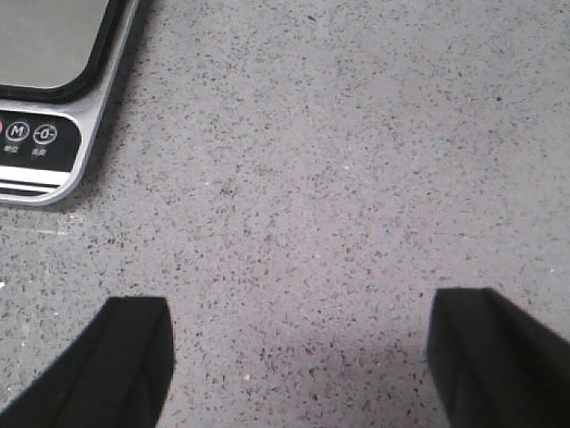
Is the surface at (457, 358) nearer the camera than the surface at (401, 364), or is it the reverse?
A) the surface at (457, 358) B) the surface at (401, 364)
A)
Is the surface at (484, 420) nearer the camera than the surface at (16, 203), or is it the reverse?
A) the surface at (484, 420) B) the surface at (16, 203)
A)
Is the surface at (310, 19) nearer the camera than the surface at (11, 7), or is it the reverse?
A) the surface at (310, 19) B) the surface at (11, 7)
B)
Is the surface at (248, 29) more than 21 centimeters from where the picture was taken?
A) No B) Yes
B)
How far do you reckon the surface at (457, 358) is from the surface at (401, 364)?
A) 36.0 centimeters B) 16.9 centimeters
B)
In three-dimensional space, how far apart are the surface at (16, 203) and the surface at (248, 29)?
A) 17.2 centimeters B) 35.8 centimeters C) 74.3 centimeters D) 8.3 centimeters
A)
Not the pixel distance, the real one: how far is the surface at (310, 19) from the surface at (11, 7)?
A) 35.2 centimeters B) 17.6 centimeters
B)
